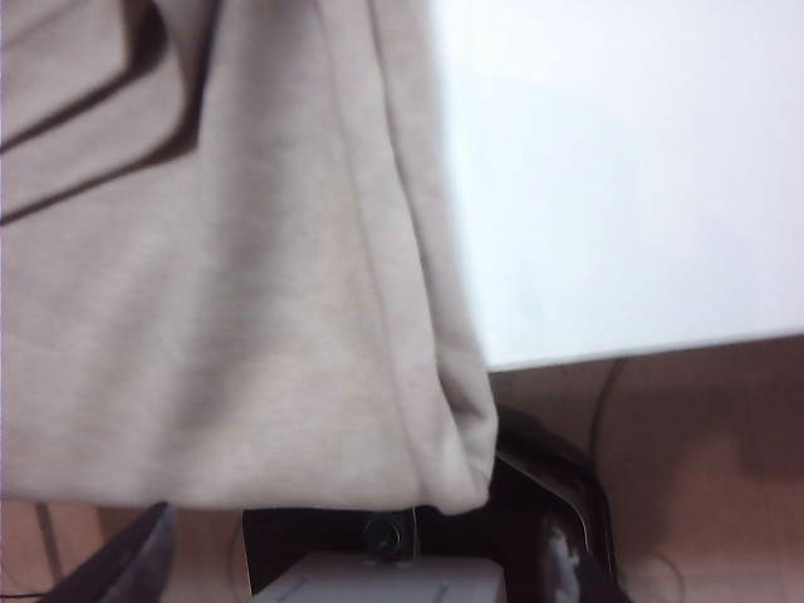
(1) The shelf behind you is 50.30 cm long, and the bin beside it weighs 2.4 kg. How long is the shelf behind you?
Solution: 50.30 cm
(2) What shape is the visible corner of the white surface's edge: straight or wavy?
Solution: Straight
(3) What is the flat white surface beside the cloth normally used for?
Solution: Putting things on
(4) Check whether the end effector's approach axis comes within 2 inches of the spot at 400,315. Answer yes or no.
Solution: yes
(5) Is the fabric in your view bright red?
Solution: No, it's beige
